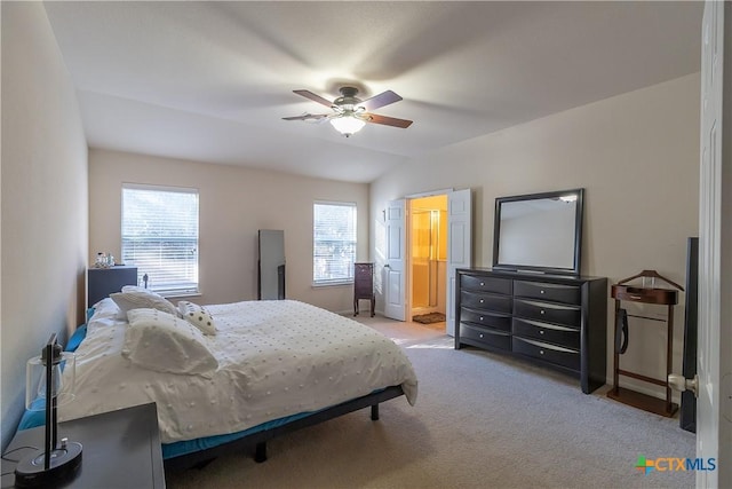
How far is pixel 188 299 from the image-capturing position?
488cm

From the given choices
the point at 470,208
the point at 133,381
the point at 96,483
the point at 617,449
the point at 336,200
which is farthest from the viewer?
the point at 336,200

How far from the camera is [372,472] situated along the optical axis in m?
2.04

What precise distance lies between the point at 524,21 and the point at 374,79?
1214mm

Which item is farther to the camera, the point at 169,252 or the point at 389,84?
the point at 169,252

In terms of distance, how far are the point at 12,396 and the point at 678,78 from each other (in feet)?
15.8

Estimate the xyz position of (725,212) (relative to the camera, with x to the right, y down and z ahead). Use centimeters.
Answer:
(65, -6, 62)

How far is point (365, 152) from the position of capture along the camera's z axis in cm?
539

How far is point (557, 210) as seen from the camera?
12.3ft

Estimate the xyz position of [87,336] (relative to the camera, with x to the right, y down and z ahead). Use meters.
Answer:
(-1.70, 0.56, 2.08)

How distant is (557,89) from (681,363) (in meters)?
2.62

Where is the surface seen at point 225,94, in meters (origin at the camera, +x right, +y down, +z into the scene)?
(-1.35, -1.45, 3.30)

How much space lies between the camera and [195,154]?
4684mm

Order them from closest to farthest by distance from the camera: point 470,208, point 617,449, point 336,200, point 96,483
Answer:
point 96,483 → point 617,449 → point 470,208 → point 336,200

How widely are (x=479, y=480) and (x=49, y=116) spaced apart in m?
3.38

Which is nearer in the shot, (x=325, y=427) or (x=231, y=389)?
(x=231, y=389)

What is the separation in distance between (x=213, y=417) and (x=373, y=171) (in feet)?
16.1

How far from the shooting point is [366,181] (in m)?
6.52

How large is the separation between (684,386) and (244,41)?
2910 millimetres

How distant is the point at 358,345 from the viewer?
239 cm

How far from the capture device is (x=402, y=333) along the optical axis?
200 inches

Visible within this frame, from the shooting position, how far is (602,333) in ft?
10.9
